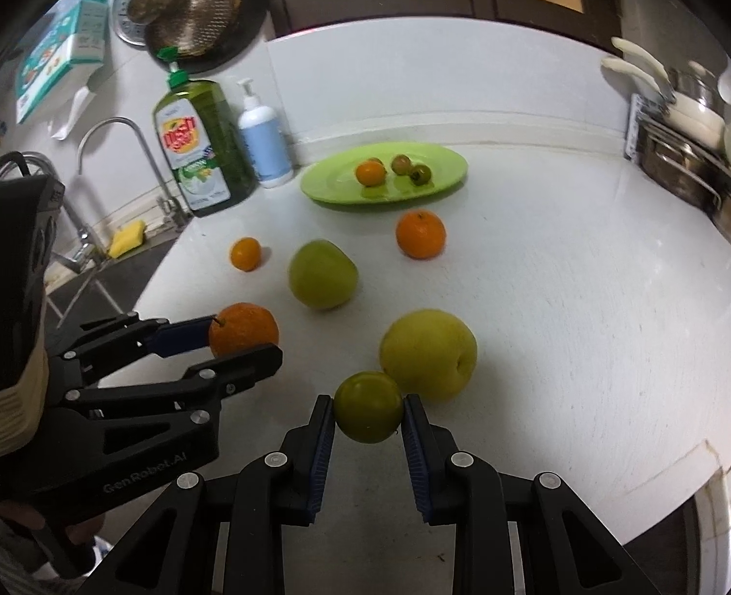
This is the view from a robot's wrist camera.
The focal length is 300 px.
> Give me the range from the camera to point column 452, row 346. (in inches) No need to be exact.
About 6 inches
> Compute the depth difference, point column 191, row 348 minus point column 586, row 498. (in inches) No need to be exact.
About 2 inches
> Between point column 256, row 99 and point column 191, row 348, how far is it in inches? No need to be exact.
About 15 inches
